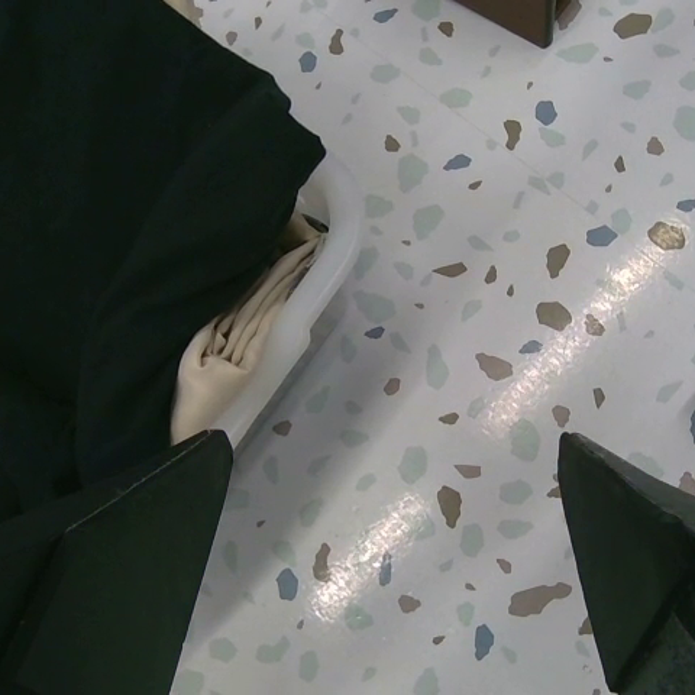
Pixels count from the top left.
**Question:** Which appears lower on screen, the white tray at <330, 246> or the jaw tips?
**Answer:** the jaw tips

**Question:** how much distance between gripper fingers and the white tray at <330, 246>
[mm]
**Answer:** 94mm

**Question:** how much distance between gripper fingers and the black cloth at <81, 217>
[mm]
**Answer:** 151mm

